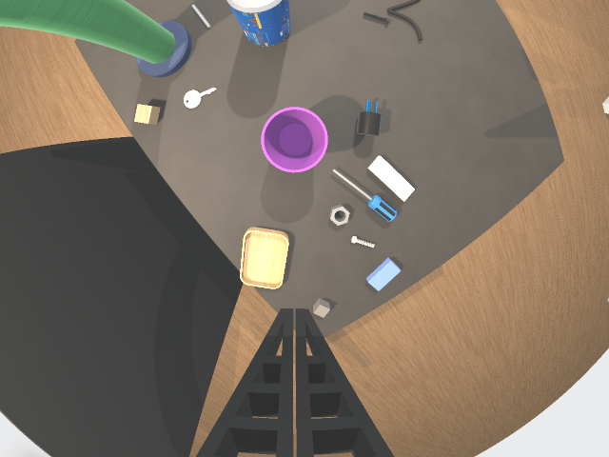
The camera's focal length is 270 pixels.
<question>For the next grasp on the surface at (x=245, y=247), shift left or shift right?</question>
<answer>Left</answer>
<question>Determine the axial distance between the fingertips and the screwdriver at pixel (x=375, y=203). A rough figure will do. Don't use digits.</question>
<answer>Twenty-eight centimetres</answer>
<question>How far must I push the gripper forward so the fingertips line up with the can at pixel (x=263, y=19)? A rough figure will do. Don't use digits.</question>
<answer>Twenty-one centimetres</answer>
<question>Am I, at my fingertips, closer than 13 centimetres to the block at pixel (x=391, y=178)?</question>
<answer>No</answer>
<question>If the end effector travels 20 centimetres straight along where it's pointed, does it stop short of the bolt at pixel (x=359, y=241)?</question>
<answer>Yes</answer>
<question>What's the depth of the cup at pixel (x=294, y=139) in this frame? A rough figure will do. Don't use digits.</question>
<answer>Thirty-six centimetres</answer>
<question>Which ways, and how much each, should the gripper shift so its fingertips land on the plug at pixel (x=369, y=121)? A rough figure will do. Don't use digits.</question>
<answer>Right: ten centimetres, up: nine centimetres, forward: twenty-seven centimetres</answer>
